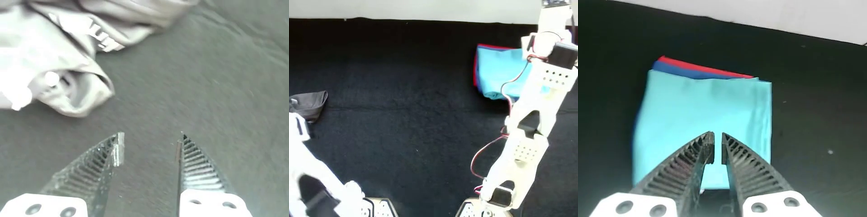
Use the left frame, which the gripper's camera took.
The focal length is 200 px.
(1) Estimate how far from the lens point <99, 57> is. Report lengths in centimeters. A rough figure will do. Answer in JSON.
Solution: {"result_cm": 20}
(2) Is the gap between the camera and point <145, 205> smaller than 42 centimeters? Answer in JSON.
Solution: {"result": true}
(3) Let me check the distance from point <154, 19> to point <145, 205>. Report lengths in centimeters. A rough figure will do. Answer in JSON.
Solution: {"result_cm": 19}
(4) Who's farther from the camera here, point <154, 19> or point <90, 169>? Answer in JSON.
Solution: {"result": "point <154, 19>"}
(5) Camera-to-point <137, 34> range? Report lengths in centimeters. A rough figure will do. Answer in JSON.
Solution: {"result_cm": 19}
